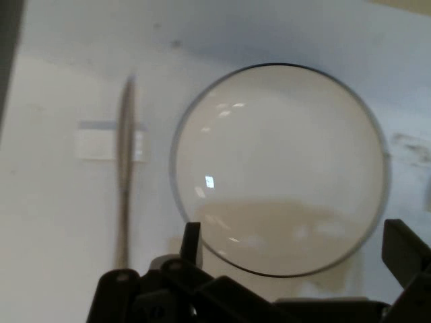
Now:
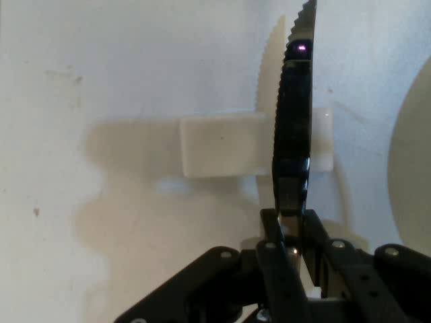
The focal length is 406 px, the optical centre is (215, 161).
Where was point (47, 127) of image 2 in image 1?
[22, 133]
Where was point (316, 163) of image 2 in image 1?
[135, 160]
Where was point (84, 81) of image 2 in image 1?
[42, 112]
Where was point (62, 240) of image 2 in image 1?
[20, 191]
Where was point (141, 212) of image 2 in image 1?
[58, 180]
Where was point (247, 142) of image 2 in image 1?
[107, 148]
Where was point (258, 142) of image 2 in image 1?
[112, 148]
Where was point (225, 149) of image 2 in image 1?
[96, 149]
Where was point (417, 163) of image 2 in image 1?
[188, 167]
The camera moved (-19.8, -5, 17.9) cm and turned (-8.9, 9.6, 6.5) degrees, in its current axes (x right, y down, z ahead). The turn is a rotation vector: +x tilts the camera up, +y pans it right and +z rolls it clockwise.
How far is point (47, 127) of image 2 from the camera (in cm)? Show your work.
Same point in image 1: (22, 133)
Lens distortion: small
With the camera's turn undone = (22, 133) rotated by (8.9, -9.6, -6.5) degrees = (-81, 91)
Shift in x = -81 − 47 = -128 px
Pixels from centre = -81 − 215 = -296 px
Depth = (focal length × move right − pixels from centre × move ahead) ÷ shift = (406 × (-19.8) − (-296) × 17.9) ÷ (-128) = (-8038.8 − (-5298.4)) ÷ (-128) = -2740.4 ÷ (-128) = 21.4 cm
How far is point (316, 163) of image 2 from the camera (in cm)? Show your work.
Same point in image 1: (135, 160)
Lens distortion: small
With the camera's turn undone = (135, 160) rotated by (8.9, -9.6, -6.5) degrees = (57, 108)
Shift in x = 57 − 316 = -259 px
Pixels from centre = 57 − 215 = -158 px
Depth = (focal length × move right − pixels from centre × move ahead) ÷ shift = (406 × (-19.8) − (-158) × 17.9) ÷ (-259) = (-8038.8 − (-2828.2)) ÷ (-259) = -5210.6 ÷ (-259) = 20.1 cm
